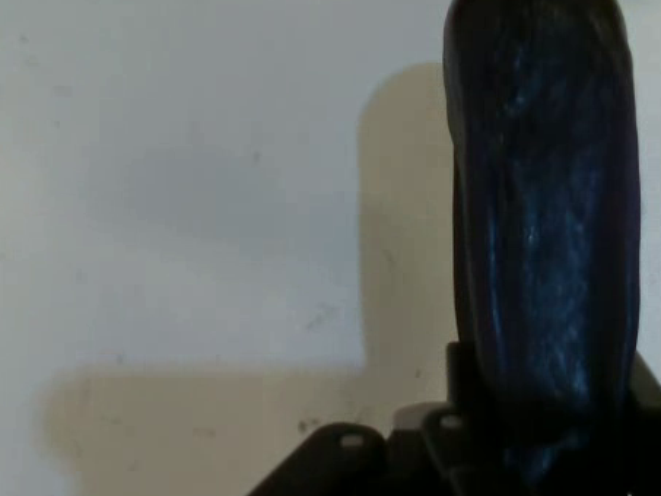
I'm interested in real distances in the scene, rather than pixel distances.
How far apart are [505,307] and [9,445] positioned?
7.09 inches

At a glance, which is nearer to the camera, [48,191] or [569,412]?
[569,412]

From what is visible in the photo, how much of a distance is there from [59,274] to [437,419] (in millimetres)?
166

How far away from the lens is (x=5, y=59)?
279 mm

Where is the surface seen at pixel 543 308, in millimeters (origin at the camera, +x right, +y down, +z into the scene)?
(36, 10, 150)

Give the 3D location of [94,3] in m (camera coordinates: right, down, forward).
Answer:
(-0.073, -0.076, 0.279)

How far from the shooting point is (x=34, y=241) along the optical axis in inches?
10.82

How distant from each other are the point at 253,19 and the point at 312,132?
40 millimetres

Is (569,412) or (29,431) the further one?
(29,431)

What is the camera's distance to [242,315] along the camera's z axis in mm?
270

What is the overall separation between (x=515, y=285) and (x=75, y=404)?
16.7cm

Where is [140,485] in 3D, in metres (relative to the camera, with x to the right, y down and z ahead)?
(-0.056, 0.070, 0.268)

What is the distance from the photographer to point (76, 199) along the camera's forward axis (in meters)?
0.275

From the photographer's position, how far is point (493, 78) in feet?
0.491

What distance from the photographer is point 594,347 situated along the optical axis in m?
0.149

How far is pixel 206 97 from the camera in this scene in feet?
0.904

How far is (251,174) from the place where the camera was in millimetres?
273

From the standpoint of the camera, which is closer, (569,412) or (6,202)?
(569,412)

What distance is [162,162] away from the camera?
275 mm

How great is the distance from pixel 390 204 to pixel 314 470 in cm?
15.2
